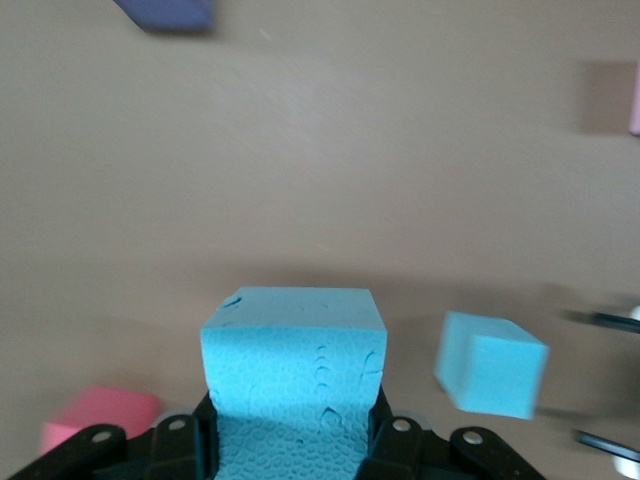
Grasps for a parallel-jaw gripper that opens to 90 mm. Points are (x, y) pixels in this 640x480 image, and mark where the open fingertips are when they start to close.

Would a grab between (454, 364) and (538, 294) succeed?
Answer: No

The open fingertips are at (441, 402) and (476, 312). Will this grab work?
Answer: Yes

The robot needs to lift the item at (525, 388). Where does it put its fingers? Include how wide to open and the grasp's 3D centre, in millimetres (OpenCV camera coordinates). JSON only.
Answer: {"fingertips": [[444, 400], [512, 317]], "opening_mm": 90, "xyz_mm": [129, 96, 321]}

